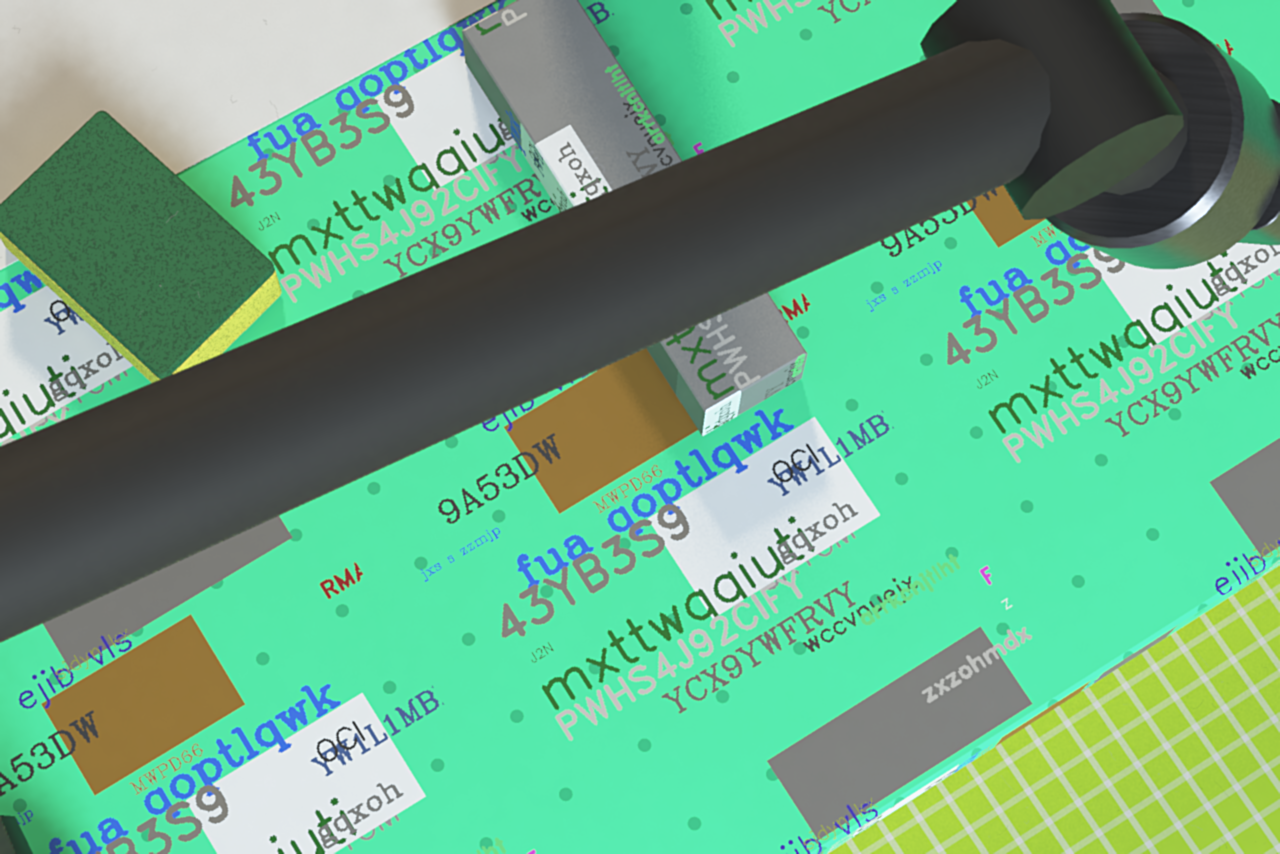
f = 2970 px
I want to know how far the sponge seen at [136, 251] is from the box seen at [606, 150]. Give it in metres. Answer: 0.194m
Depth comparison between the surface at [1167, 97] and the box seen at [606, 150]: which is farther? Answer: The box seen at [606, 150]
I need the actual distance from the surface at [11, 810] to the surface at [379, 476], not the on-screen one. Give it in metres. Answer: 0.196m
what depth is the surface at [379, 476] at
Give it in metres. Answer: 1.207m
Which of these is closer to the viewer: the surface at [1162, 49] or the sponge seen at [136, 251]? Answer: The surface at [1162, 49]
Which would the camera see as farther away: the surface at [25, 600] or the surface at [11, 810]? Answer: The surface at [11, 810]
